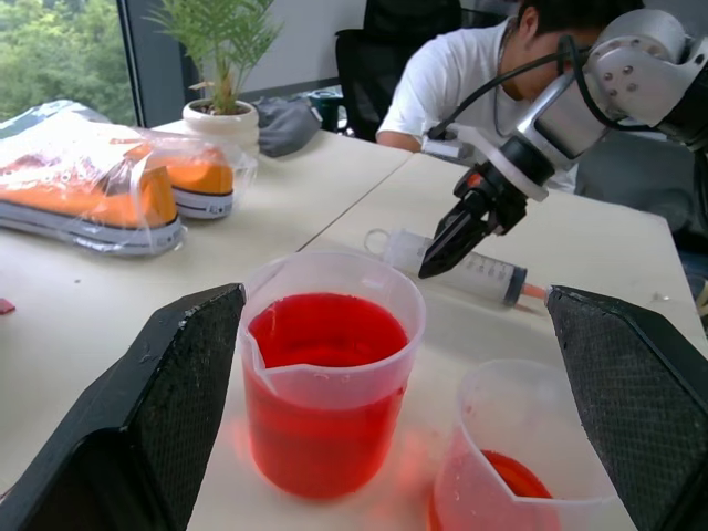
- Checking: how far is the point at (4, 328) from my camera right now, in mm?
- 300 mm
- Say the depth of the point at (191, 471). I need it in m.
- 0.070 m
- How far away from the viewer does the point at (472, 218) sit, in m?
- 0.349 m
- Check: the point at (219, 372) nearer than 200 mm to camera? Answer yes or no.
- yes
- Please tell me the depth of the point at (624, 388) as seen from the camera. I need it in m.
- 0.073 m
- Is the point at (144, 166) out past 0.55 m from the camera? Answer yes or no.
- no
